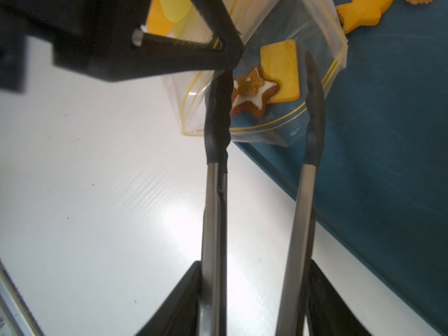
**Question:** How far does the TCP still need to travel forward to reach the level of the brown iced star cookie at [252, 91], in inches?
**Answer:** Looks like 5.0 in.

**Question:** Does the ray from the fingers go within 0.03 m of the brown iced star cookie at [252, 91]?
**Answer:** no

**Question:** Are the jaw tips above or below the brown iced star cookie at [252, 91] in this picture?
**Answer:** The jaw tips appear below the brown iced star cookie at [252, 91] in the picture.

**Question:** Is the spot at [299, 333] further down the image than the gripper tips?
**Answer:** Yes.

